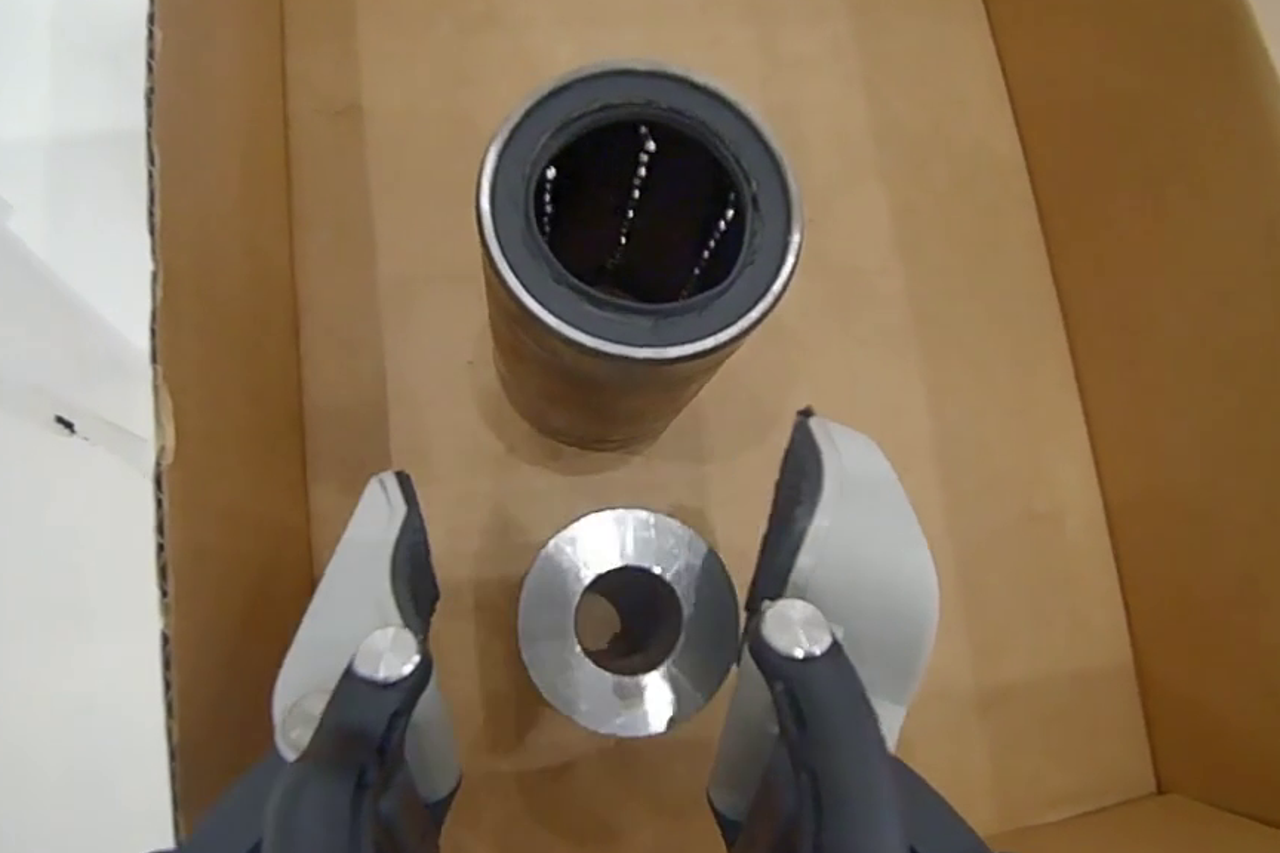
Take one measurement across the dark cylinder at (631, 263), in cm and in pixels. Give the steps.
Physical size: about 4.9 cm
Opposite edges: (493, 139), (731, 353)
Apparent size = sqrt((731 - 493)^2 + (353 - 139)^2) = 320 px
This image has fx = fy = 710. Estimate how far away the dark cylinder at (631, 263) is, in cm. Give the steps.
Distance from the camera = focal length * physical size / apparent size = 710 * 4.9 / 320 = 10.9 cm
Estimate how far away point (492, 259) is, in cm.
10.3
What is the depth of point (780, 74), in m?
0.19
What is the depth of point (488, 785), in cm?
15.8
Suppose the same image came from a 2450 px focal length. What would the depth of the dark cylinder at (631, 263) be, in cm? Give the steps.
Distance from the camera = focal length * physical size / apparent size = 2450 * 4.9 / 320 = 37.5 cm
